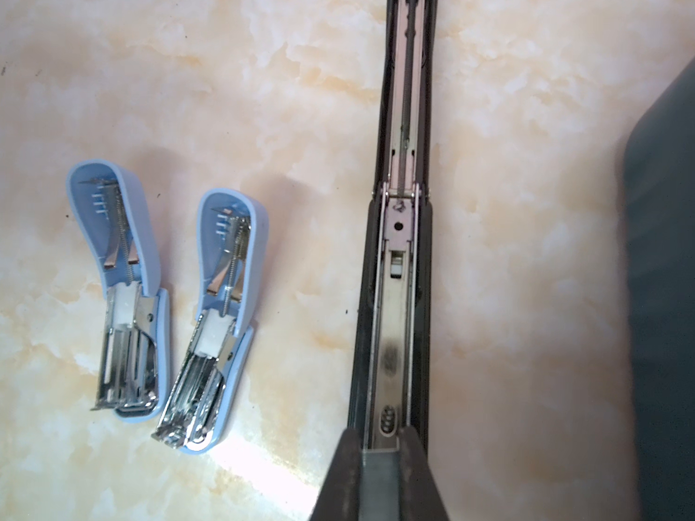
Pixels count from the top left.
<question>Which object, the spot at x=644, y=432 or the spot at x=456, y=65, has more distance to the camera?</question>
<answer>The spot at x=456, y=65</answer>
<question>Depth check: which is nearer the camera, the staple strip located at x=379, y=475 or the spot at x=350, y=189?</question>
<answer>The staple strip located at x=379, y=475</answer>
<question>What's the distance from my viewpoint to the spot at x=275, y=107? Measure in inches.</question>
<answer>About 7.4 inches</answer>
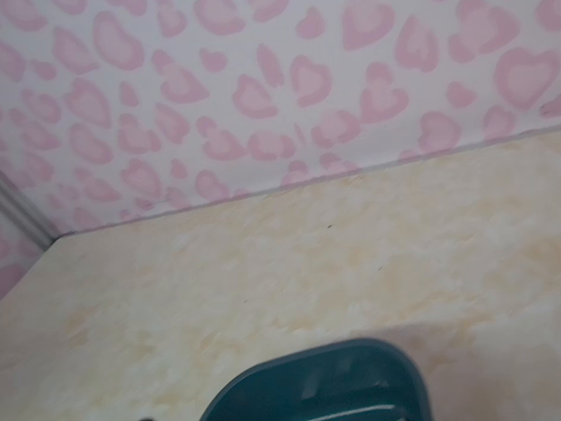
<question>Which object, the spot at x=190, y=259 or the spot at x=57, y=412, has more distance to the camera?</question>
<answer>The spot at x=190, y=259</answer>
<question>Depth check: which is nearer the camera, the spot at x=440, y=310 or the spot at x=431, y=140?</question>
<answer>The spot at x=440, y=310</answer>
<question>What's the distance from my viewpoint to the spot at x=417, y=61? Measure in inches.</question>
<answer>About 18.4 inches</answer>
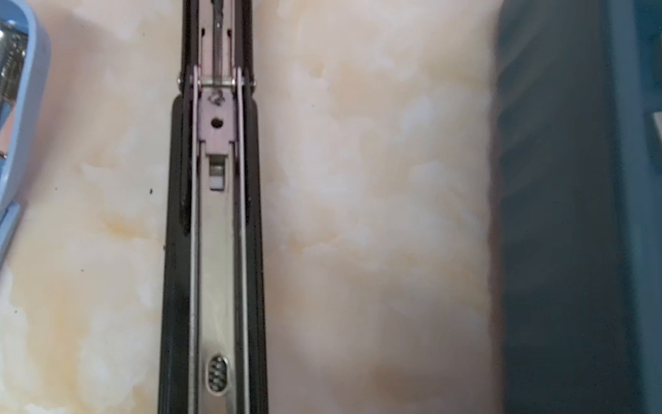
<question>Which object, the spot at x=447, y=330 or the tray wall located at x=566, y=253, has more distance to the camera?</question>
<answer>The spot at x=447, y=330</answer>
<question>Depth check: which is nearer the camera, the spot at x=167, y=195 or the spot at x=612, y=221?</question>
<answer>The spot at x=612, y=221</answer>
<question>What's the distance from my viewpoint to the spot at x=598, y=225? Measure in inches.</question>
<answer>About 4.7 inches</answer>
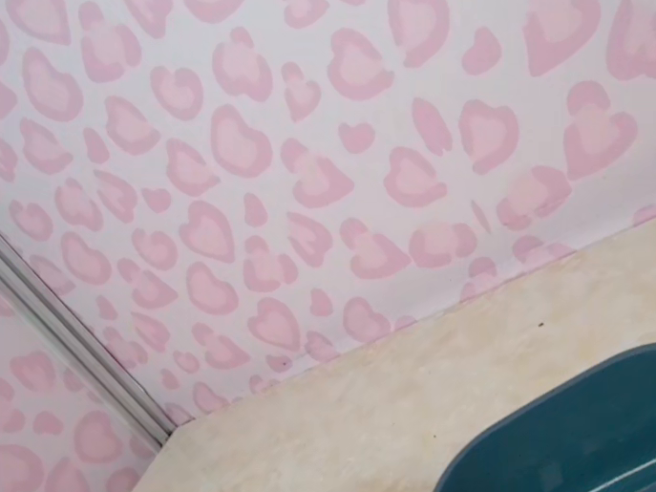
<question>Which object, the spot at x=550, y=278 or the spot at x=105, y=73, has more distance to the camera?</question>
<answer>The spot at x=105, y=73</answer>
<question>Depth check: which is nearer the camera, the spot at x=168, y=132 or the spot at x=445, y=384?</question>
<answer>The spot at x=445, y=384</answer>
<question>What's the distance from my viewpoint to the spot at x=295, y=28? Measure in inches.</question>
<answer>About 25.2 inches</answer>
